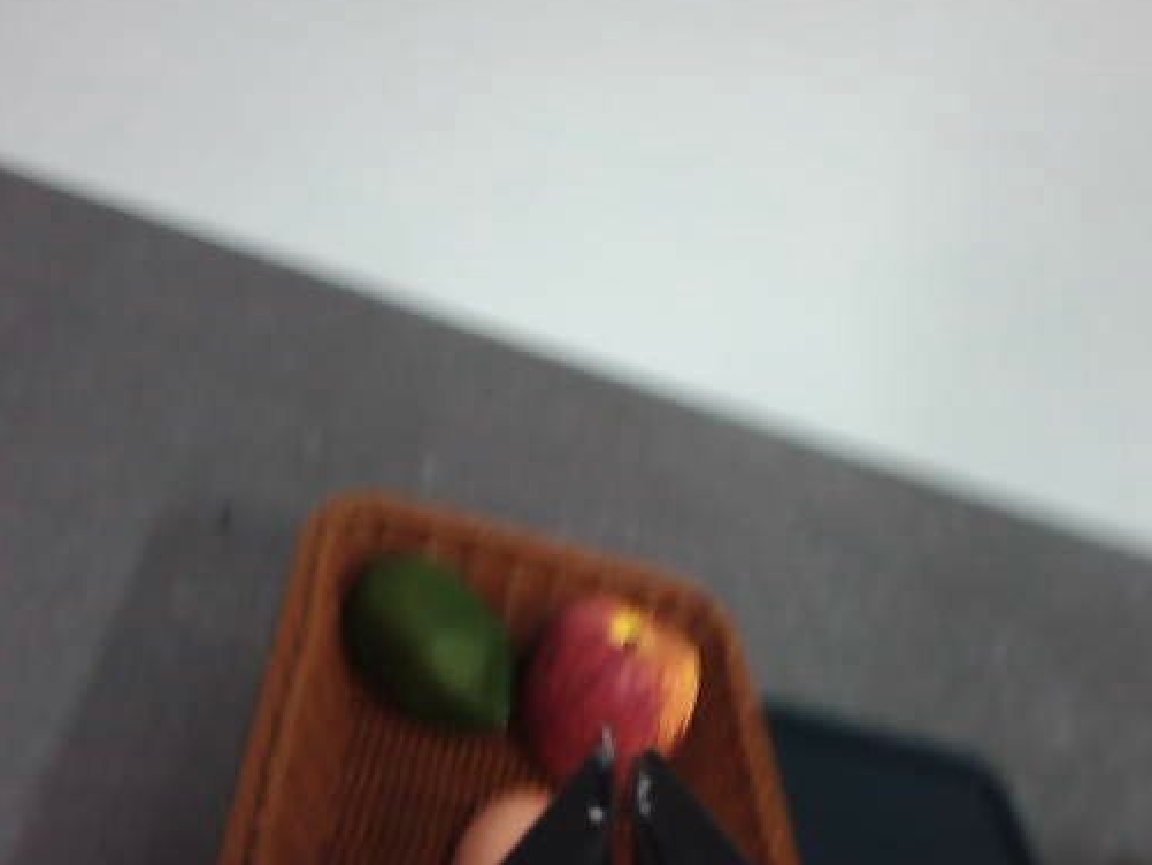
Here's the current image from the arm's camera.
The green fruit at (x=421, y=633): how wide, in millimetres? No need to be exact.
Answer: 52mm
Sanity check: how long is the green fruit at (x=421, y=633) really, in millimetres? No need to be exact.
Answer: 78mm
